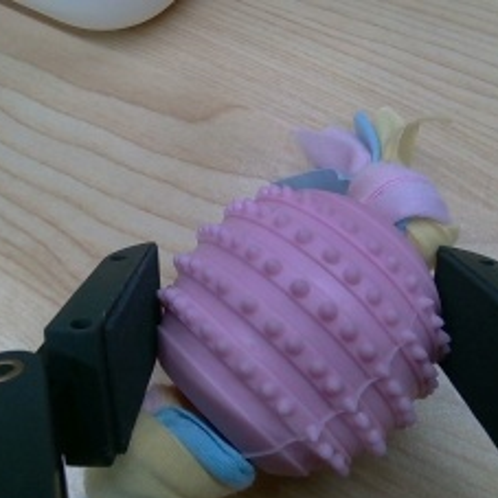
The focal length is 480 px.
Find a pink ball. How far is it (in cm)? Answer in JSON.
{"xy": [303, 338], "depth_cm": 7.3}
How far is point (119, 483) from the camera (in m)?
0.079
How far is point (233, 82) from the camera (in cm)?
16.0
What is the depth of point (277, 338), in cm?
7.3
